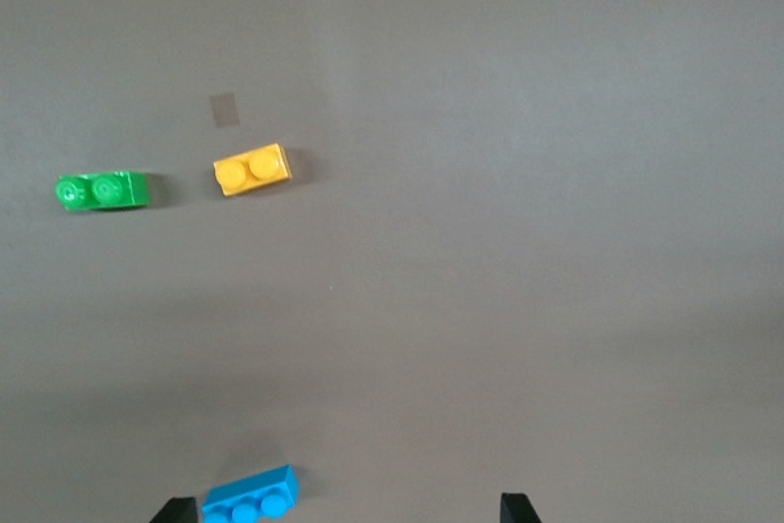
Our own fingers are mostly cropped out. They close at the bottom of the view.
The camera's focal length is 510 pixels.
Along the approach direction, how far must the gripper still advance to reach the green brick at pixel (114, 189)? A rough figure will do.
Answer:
approximately 30 centimetres
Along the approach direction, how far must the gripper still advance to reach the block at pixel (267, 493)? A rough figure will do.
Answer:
approximately 36 centimetres
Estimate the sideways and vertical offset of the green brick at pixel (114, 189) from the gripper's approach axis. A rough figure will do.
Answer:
left: 23 centimetres, then up: 14 centimetres
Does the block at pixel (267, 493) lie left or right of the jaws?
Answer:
left
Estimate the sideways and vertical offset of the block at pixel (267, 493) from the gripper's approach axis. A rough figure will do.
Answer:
left: 11 centimetres, then down: 16 centimetres
